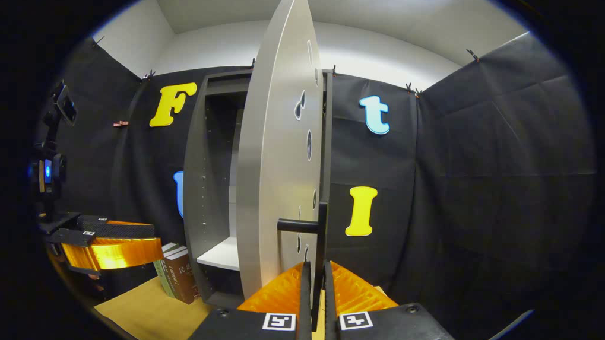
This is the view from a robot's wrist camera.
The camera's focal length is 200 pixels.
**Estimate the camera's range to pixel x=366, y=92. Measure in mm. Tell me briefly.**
Pixel x=366, y=92 appears at a camera distance of 964 mm.

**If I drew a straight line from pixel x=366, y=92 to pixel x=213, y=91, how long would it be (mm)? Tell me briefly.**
Going straight from pixel x=366, y=92 to pixel x=213, y=91 covers 834 mm.

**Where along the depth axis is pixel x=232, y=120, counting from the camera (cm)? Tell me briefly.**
The camera is separated from pixel x=232, y=120 by 63.7 cm.

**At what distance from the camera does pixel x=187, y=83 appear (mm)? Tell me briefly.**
Along the camera's viewing axis, pixel x=187, y=83 is 835 mm out.

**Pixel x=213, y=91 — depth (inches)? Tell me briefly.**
Pixel x=213, y=91 appears at a camera distance of 17.9 in.

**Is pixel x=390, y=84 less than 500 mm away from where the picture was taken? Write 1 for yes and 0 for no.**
0

